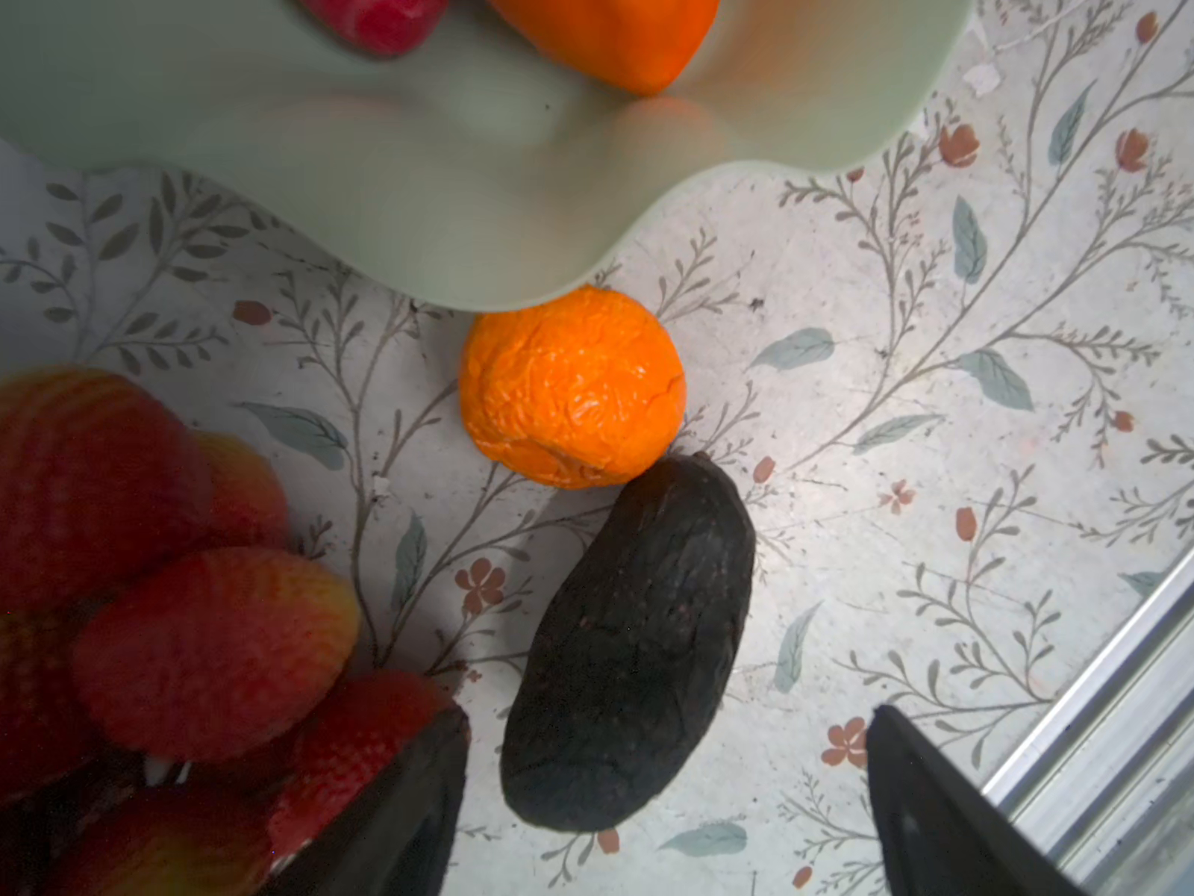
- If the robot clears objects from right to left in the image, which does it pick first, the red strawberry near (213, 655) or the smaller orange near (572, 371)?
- the smaller orange
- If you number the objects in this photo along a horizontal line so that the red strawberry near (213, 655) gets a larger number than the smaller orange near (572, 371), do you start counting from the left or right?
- right
